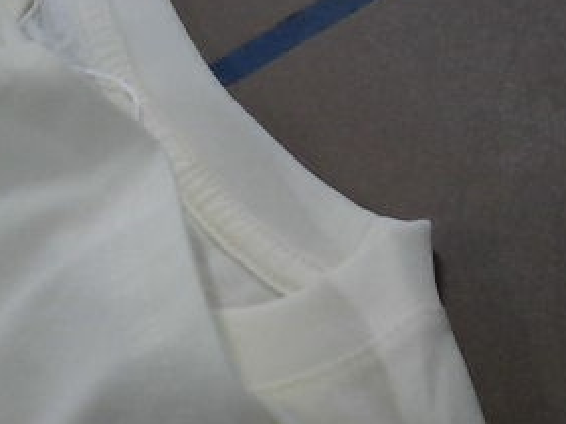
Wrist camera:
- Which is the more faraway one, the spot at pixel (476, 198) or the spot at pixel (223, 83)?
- the spot at pixel (223, 83)
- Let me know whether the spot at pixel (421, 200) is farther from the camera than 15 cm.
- yes
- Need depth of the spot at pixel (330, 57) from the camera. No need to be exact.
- around 25 cm
